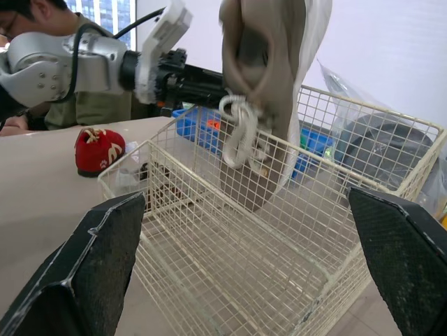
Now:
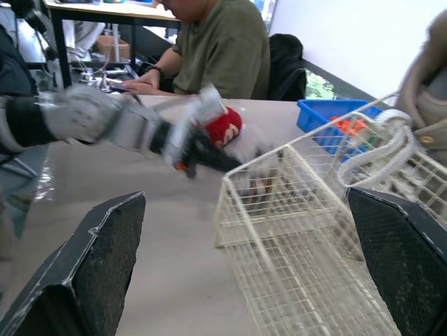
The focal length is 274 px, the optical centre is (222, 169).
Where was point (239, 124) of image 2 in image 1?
[122, 143]
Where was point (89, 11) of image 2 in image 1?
out of view
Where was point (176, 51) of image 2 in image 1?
hidden
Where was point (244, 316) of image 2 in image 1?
[153, 289]
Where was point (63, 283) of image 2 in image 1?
on the gripper
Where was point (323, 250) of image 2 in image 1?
[213, 221]
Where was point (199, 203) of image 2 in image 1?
hidden
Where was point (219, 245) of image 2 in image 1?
hidden
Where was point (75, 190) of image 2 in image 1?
out of view
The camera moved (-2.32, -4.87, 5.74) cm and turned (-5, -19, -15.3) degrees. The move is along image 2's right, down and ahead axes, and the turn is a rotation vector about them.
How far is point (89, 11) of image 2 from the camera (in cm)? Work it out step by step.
Match in image 1: out of view, so can't triangulate
Estimated depth ≈ 113.0 cm
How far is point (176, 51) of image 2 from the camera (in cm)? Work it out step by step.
Match in image 1: hidden, so can't triangulate
Estimated depth ≈ 101.6 cm
